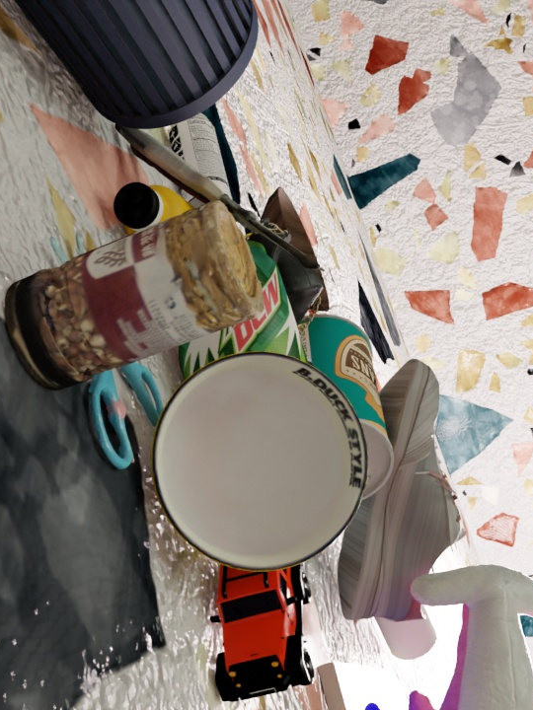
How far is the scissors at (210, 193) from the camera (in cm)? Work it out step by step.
Edge pixels: (116, 125), (319, 271)
True span across the line of sight ≈ 17.2 cm
Span in pixels = √((319 - 116)² + (271 - 125)²) = 250 px
Focal length ≈ 910 px
Depth = focal length · true span / span in pixels = 910 · 17.2 / 250 = 62.6 cm
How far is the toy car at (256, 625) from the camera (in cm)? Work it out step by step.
Edge pixels: (261, 571), (261, 696)
True span across the line of sight ≈ 7.1 cm
Span in pixels = 696 - 571 = 125 px
Depth = focal length · true span / span in pixels = 910 · 7.1 / 125 = 51.7 cm
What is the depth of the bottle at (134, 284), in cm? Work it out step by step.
Edge pixels: (11, 343), (250, 250)
True span across the line of sight ≈ 11.7 cm
Span in pixels = √((250 - 11)² + (343 - 250)²) = 256 px
Depth = focal length · true span / span in pixels = 910 · 11.7 / 256 = 41.6 cm
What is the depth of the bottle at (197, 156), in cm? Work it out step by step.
Edge pixels: (203, 114), (222, 193)
True span across the line of sight ≈ 7.1 cm
Span in pixels = √((222 - 203)² + (193 - 114)²) = 81 px
Depth = focal length · true span / span in pixels = 910 · 7.1 / 81 = 79.8 cm
